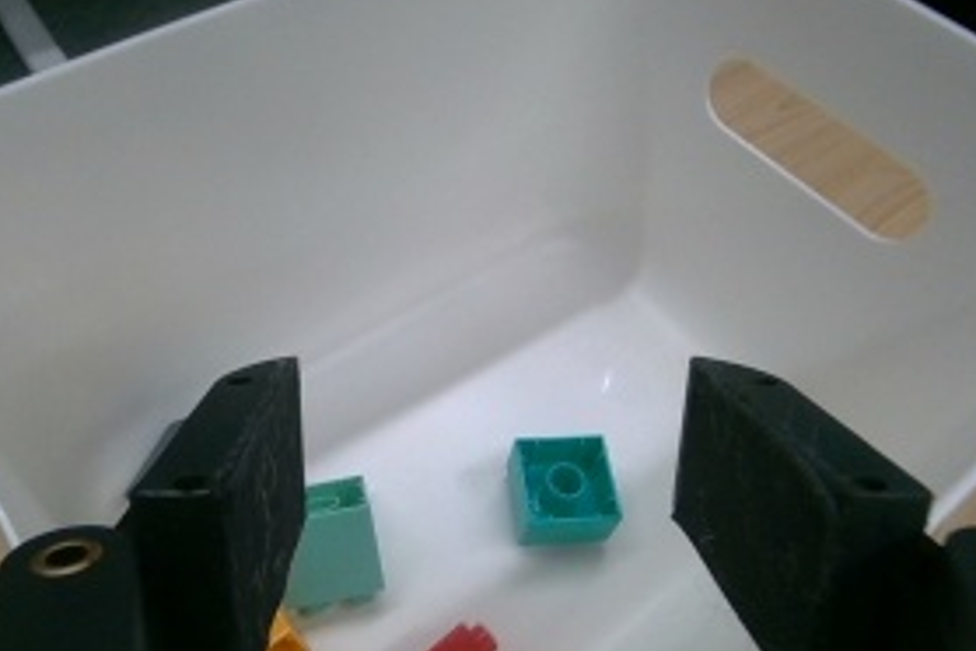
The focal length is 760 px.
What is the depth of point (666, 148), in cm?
28.6
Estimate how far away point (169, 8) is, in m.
1.527
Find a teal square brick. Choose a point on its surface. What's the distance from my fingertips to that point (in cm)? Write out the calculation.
Where the fingertips would meet: at (485, 426), depth ~ 11.4 cm
Teal square brick: at (561, 484), depth ~ 25.9 cm
Forward = object depth - fingertip depth = 25.9 - 11.4 = 14.5 cm
Right of the fingertips ~ 3.8 cm
Down from the fingertips ~ 2.9 cm
Distance = sqrt(forward**2 + right**2 + down**2) = sqrt(14.5**2 + 3.8**2 + 2.9**2) = 15.3 cm
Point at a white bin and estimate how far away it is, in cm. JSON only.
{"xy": [400, 176], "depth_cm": 26.4}
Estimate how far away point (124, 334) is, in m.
0.233
